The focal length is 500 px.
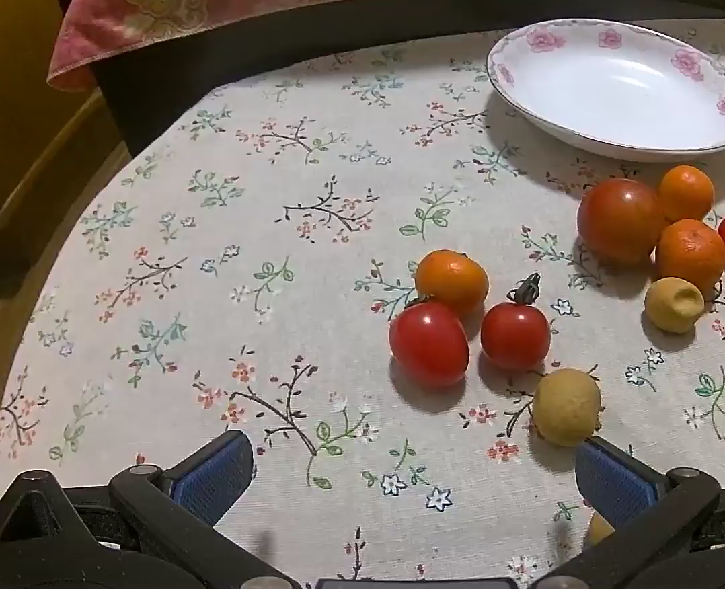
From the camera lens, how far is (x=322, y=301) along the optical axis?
243mm

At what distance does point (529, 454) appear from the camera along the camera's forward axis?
0.587 feet

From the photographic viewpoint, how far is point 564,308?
0.218 m

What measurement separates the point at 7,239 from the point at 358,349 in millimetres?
719

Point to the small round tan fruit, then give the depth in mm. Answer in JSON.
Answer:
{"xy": [565, 406], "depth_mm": 167}

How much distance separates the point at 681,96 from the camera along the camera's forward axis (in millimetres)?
291

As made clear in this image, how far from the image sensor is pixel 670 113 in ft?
0.930

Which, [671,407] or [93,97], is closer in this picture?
[671,407]

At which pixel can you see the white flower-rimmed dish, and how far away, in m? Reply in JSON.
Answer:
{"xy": [715, 103], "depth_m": 0.270}

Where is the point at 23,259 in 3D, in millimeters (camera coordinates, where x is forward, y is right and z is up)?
(688, -559, 66)

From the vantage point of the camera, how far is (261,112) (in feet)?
1.198

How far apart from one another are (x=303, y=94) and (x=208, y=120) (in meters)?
0.077

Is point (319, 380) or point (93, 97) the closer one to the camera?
point (319, 380)

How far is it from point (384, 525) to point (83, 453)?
15.0 cm

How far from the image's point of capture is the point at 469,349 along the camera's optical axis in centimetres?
21.3

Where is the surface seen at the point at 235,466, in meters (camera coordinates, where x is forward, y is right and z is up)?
(0.130, -0.036, -0.047)

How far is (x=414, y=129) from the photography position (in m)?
0.321

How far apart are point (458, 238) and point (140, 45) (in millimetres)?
335

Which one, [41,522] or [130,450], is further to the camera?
[130,450]
